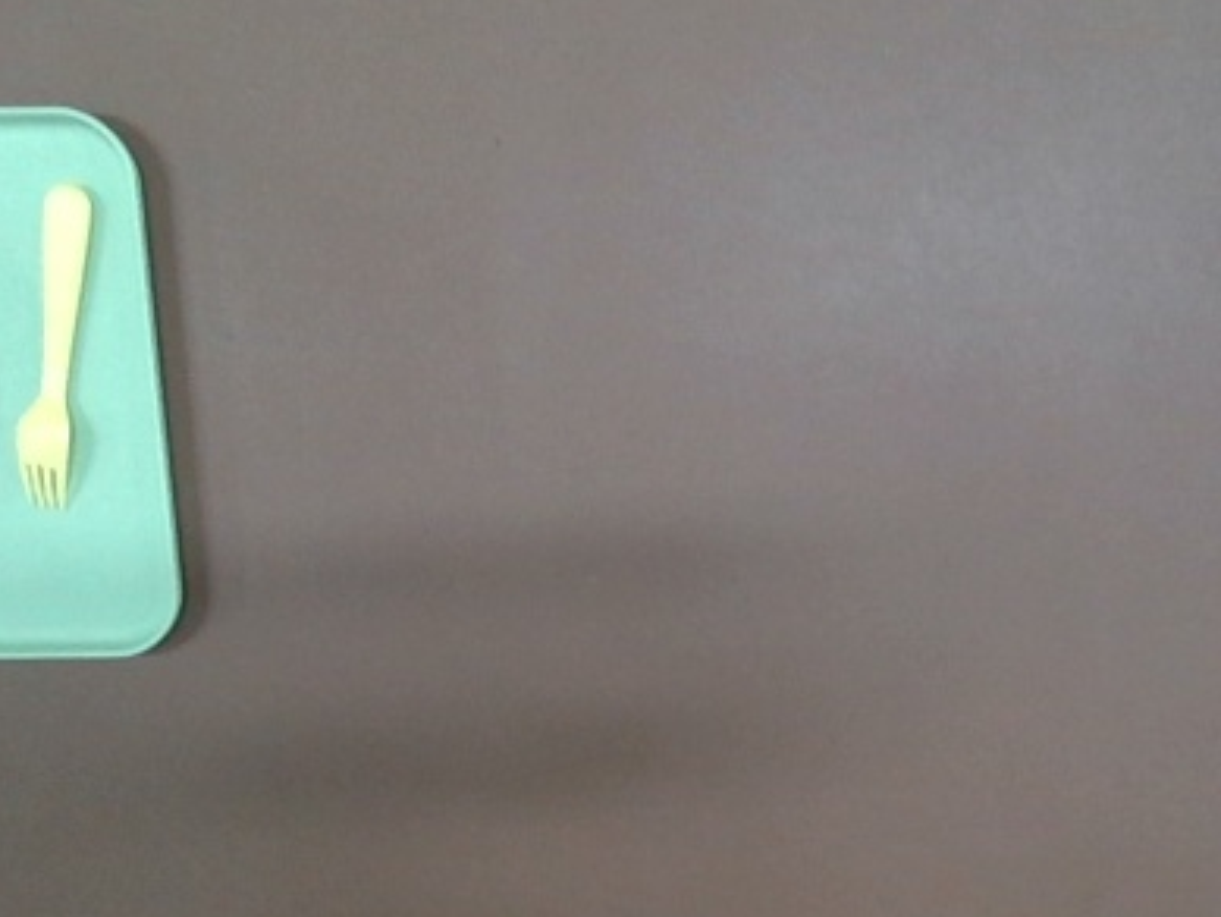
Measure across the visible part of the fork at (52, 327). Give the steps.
Actual size ≈ 15.5 cm
Edge pixels: (38, 503), (65, 187)
Size in the image = sqrt((65 - 38)^2 + (503 - 187)^2) = 317 px
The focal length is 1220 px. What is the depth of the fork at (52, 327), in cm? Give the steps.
Distance = focal length * actual size / size in the image = 1220 * 15.5 / 317 = 59.7 cm
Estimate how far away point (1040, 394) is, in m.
0.598
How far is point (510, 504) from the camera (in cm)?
61.1
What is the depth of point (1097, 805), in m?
0.641
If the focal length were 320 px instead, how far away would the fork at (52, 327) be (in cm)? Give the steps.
Distance = focal length * actual size / size in the image = 320 * 15.5 / 317 = 15.6 cm
